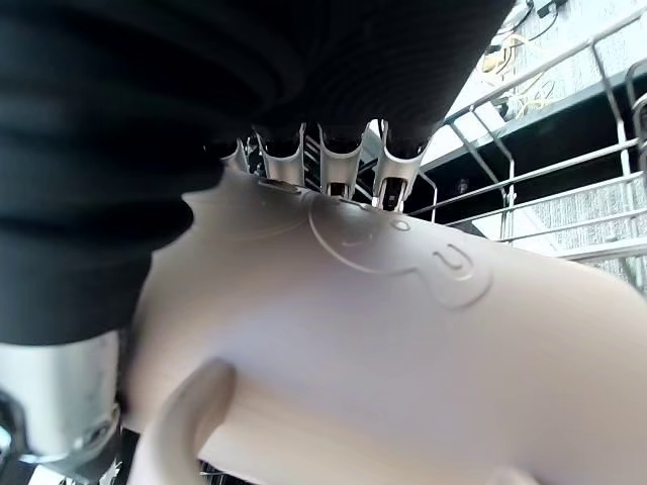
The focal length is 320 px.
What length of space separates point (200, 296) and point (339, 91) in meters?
0.06

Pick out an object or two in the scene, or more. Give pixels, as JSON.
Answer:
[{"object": "mug", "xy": [385, 345]}]

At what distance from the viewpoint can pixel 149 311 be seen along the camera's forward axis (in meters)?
0.08

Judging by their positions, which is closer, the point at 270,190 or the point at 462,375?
the point at 462,375

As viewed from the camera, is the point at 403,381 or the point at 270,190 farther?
the point at 270,190

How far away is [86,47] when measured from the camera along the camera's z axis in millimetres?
38

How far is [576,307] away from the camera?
0.256 feet

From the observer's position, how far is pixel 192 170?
5.5 centimetres

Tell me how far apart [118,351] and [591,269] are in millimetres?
127

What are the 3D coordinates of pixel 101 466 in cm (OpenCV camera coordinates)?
(-4.7, 4.7, 7.3)

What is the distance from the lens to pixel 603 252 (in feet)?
0.50

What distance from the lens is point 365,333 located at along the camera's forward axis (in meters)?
0.07

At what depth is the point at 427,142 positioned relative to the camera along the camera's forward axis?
0.10 meters

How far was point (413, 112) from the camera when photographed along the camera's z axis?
78 millimetres

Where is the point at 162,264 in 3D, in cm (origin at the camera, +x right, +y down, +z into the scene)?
(-3.7, 0.1, 8.1)

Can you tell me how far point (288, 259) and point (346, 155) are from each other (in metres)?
0.06

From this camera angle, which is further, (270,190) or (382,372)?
(270,190)
